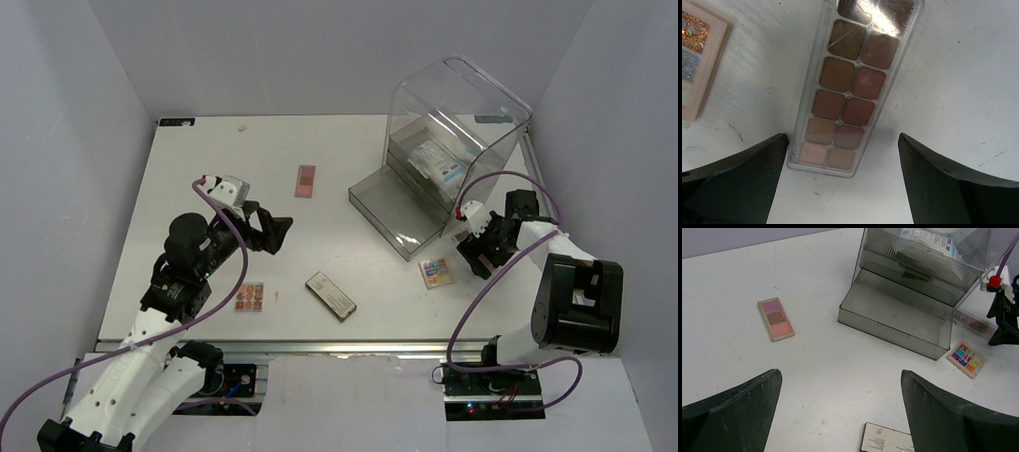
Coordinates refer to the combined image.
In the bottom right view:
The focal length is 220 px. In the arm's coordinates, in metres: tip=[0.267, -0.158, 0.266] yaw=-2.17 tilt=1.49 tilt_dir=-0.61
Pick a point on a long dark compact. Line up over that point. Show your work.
Long dark compact: pixel (888, 444)
Spot straight below the gripper: (818, 446)
Error right in the image: about 0.115 m
Error up in the image: about 0.005 m
Image right, in the arm's axes = (cos(yaw), sin(yaw)) = (cos(-2.17), sin(-2.17)) = (-0.564, -0.826)
Image up, in the arm's axes = (-sin(yaw), cos(yaw)) = (0.826, -0.564)
Move = error right * image right + error up * image up = 0.115 * (-0.564, -0.826) + 0.005 * (0.826, -0.564) = (-0.061, -0.098) m
Target = tip + move = (0.267, -0.158) + (-0.061, -0.098) = (0.206, -0.256) m
Length of the move = sqrt((-0.061)^2 + (-0.098)^2) = 0.115 m
Already lined up (within 0.02 m)? 0.115 >= 0.02, so no
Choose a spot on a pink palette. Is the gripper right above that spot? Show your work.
Pink palette: pixel (775, 318)
Spot straight below the gripper: (818, 446)
Error right in the image: about -0.110 m
Error up in the image: about 0.245 m
Image right, in the arm's axes = (cos(yaw), sin(yaw)) = (cos(-2.17), sin(-2.17)) = (-0.564, -0.826)
Image up, in the arm's axes = (-sin(yaw), cos(yaw)) = (0.826, -0.564)
Move = error right * image right + error up * image up = -0.110 * (-0.564, -0.826) + 0.245 * (0.826, -0.564) = (0.264, -0.047) m
Target = tip + move = (0.267, -0.158) + (0.264, -0.047) = (0.531, -0.205) m
Length of the move = sqrt(0.264^2 + (-0.047)^2) = 0.268 m
Lined up (within 0.02 m)? 0.268 >= 0.02, so no
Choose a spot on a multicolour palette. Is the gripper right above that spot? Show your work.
Multicolour palette: pixel (966, 359)
Spot straight below the gripper: (818, 446)
Error right in the image: about 0.314 m
Error up in the image: about 0.191 m
Image right, in the arm's axes = (cos(yaw), sin(yaw)) = (cos(-2.17), sin(-2.17)) = (-0.564, -0.826)
Image up, in the arm's axes = (-sin(yaw), cos(yaw)) = (0.826, -0.564)
Move = error right * image right + error up * image up = 0.314 * (-0.564, -0.826) + 0.191 * (0.826, -0.564) = (-0.019, -0.367) m
Target = tip + move = (0.267, -0.158) + (-0.019, -0.367) = (0.248, -0.525) m
Length of the move = sqrt((-0.019)^2 + (-0.367)^2) = 0.367 m
Lined up (within 0.02 m)? 0.367 >= 0.02, so no
